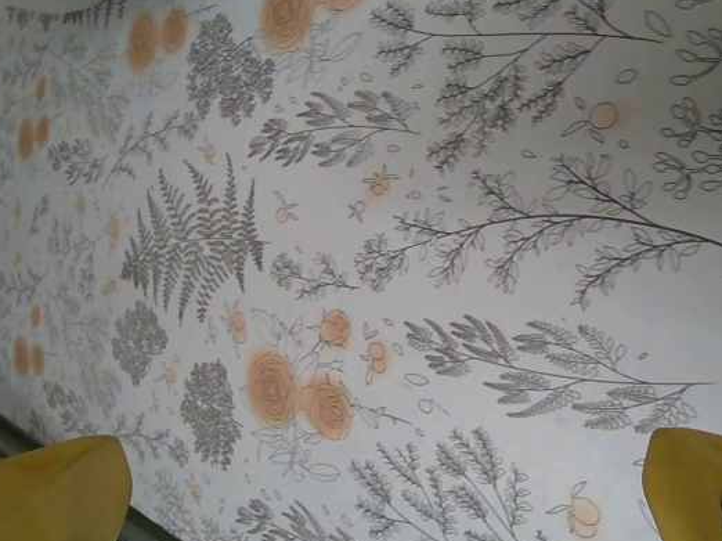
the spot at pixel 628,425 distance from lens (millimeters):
171
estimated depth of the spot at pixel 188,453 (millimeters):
338
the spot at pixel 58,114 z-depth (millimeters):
455
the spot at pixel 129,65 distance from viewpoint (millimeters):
375
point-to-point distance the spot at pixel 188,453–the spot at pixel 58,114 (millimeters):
308
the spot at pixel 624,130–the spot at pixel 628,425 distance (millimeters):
95
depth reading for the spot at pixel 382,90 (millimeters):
232
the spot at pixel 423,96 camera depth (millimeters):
218
